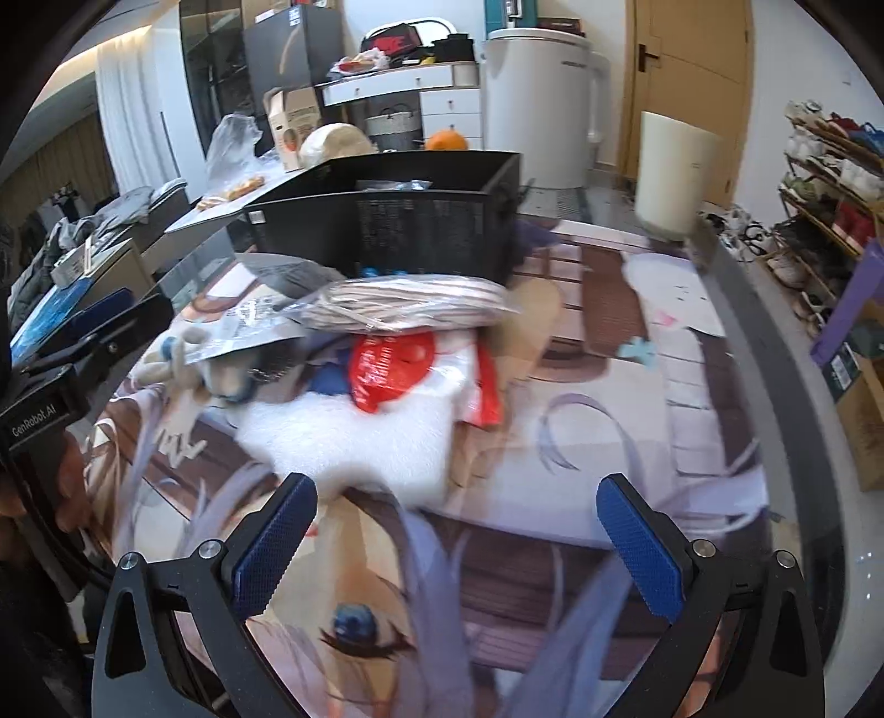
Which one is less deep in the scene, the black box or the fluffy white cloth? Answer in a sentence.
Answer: It looks like the fluffy white cloth is nearer.
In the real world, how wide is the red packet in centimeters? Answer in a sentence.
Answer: It measures about 3.6 cm.
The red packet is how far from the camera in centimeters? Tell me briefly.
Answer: About 14.1 cm.
